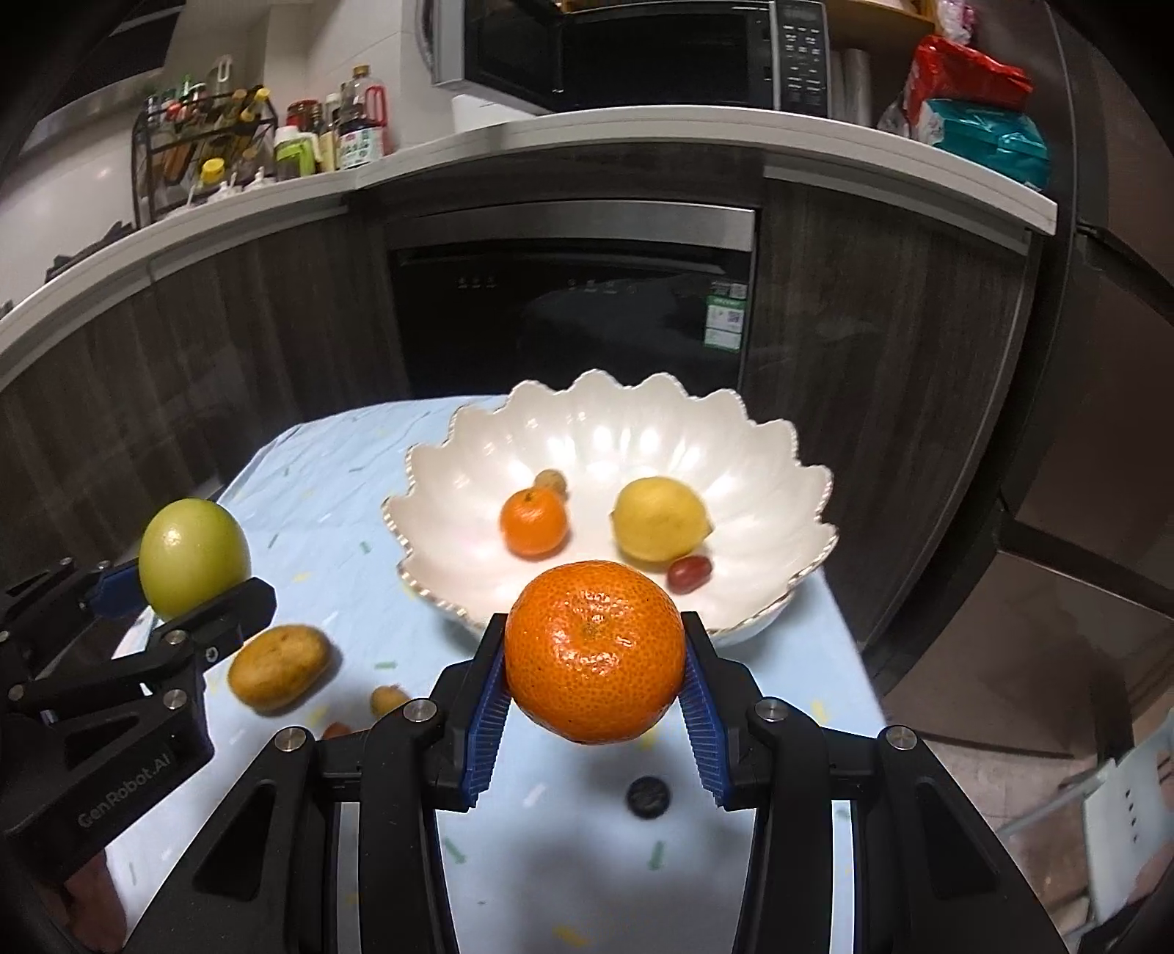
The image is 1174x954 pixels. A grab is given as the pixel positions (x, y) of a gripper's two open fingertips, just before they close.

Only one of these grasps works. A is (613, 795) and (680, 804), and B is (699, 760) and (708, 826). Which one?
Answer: A

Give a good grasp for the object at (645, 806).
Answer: [[608, 842], [682, 755]]

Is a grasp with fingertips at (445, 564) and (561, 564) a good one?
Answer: No

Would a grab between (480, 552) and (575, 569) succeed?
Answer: No

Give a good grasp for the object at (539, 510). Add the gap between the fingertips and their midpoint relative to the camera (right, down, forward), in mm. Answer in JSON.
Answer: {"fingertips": [[491, 530], [583, 542]], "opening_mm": 67, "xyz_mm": [-40, 21, 308]}

